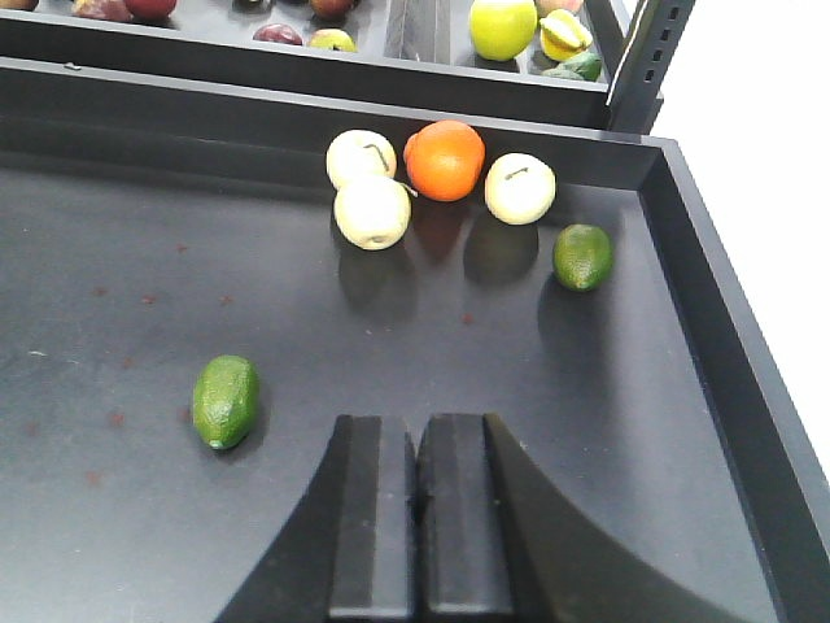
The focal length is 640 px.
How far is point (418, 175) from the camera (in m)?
0.734
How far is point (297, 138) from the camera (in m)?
0.809
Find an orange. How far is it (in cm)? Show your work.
Pixel: (444, 160)
Endpoints: (444, 120), (444, 200)
Span in pixels = 200 - 120 = 80 px
Physical span ≈ 9.3 cm
Depth = focal length * physical span / span in pixels = 640 * 9.3 / 80 = 74.4 cm
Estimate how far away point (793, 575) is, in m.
0.472
